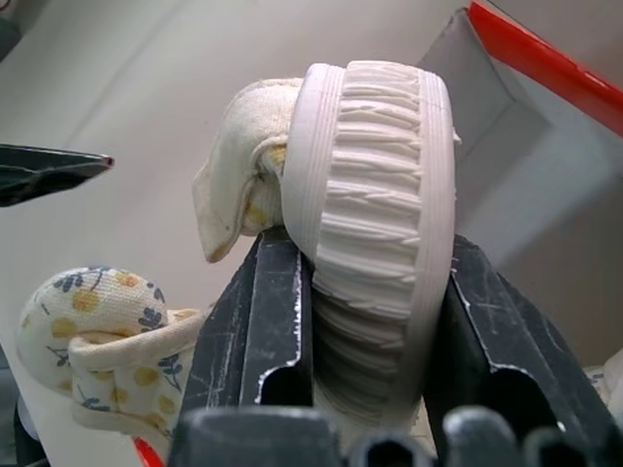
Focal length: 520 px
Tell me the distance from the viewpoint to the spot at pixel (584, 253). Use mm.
191 millimetres or so.
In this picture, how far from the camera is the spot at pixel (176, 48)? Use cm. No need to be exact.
About 36 centimetres from the camera.
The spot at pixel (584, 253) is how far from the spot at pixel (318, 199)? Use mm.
~156 millimetres
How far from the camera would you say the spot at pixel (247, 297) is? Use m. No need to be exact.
Estimated at 0.07 metres.
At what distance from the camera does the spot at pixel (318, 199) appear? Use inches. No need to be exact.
3 inches from the camera.
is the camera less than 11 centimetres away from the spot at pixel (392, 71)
Yes.
